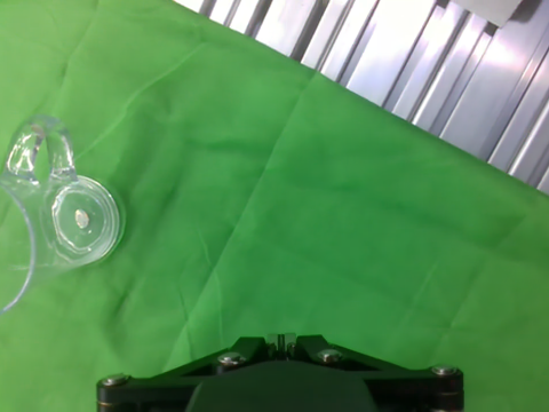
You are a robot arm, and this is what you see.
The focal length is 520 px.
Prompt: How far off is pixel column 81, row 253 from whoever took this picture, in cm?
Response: ~43.3 centimeters

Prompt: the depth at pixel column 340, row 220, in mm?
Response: ~402 millimeters

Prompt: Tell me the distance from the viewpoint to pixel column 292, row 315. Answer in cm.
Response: ~41.6 centimeters

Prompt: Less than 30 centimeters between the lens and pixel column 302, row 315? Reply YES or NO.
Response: NO

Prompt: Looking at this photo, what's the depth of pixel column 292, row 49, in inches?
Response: ~15.6 inches

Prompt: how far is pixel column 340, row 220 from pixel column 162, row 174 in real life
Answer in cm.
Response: ~14.8 centimeters

